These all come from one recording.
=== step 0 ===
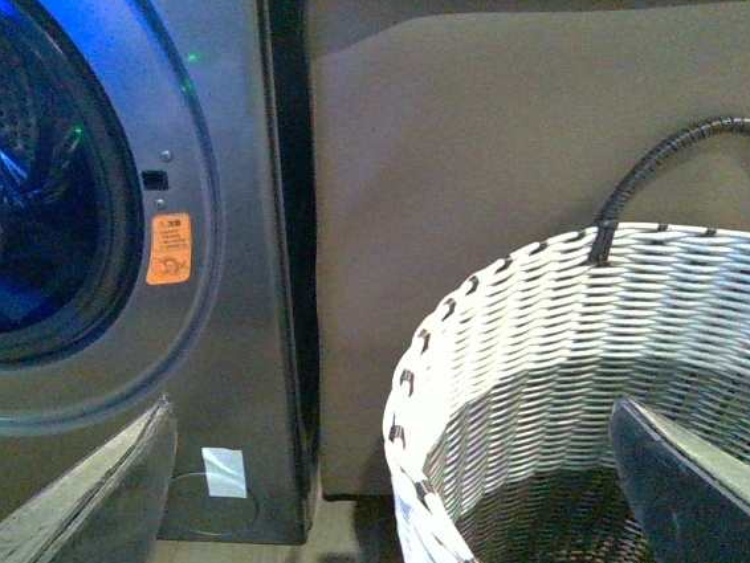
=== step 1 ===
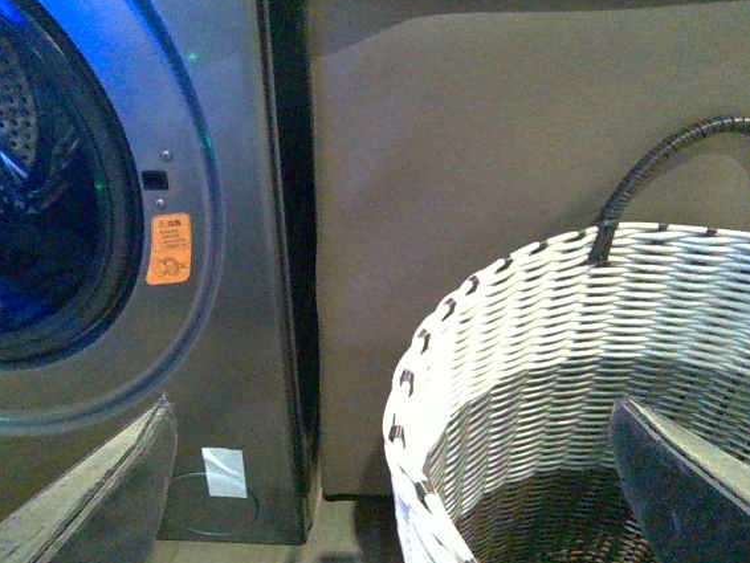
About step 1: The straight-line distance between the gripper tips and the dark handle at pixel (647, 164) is three hundred thirty-nine millimetres.
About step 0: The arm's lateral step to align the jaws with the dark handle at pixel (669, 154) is two hundred thirteen millimetres right.
